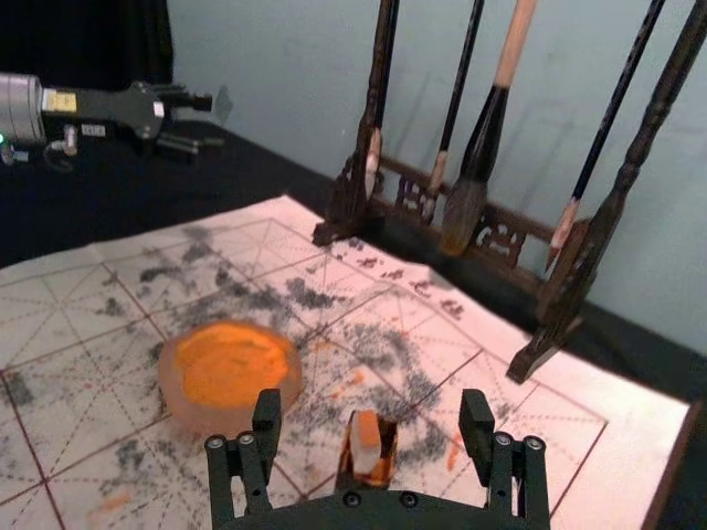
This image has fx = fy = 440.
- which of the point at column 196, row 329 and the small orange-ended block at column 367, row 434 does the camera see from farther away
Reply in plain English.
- The point at column 196, row 329 is further.
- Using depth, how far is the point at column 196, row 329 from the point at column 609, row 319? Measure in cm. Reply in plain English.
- Roughly 38.1 cm in a straight line.
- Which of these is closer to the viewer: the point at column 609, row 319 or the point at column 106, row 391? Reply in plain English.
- the point at column 106, row 391
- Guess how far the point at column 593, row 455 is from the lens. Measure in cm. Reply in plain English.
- 28.1 cm.
